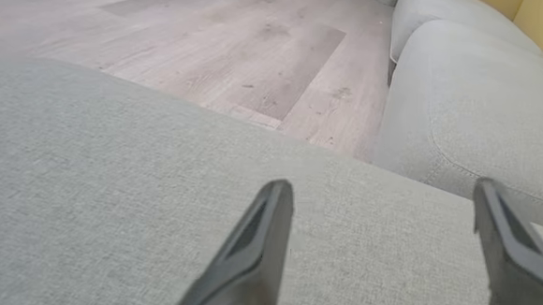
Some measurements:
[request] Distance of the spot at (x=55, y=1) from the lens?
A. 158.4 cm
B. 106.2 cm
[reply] A
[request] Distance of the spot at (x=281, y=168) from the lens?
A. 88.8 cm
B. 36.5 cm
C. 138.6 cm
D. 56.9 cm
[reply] B
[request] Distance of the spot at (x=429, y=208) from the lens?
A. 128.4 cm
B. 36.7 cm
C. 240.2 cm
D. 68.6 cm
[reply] B
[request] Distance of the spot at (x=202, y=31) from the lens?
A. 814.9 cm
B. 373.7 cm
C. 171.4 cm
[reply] C
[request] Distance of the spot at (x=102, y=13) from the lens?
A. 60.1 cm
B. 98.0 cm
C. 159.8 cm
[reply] C
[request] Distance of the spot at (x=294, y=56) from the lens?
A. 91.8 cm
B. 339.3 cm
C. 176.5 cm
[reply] C
